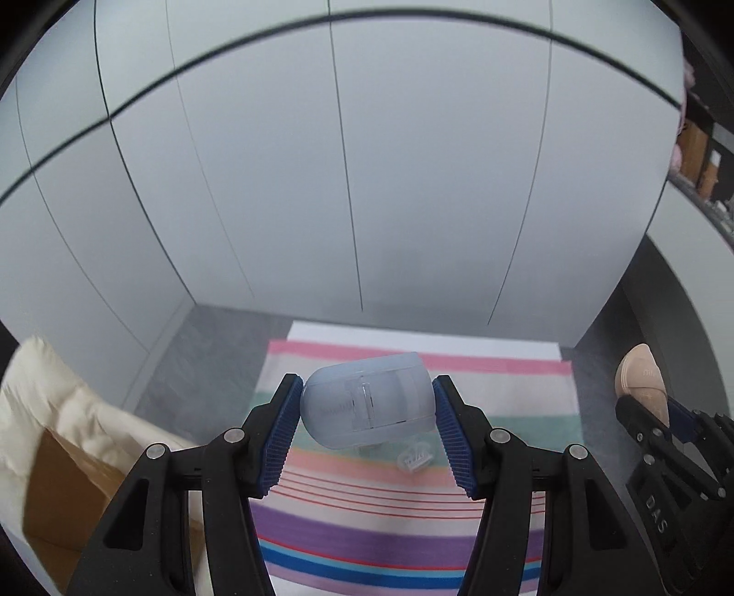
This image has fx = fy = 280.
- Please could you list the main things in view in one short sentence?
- A black gripper holds a pale translucent object above a striped cloth, with a small clear item on the cloth, white panels behind and a cream-coloured cloth-like item at the left.
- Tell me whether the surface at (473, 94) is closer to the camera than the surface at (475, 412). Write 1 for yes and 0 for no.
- 0
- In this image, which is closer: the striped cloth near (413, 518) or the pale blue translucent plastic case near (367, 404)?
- the pale blue translucent plastic case
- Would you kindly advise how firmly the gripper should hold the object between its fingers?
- Gently but securely, without squeezing hard.
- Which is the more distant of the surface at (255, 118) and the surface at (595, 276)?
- the surface at (595, 276)
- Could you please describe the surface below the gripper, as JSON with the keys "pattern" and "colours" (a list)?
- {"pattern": "striped", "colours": ["white", "pink", "green", "peach", "red", "purple", "blue"]}
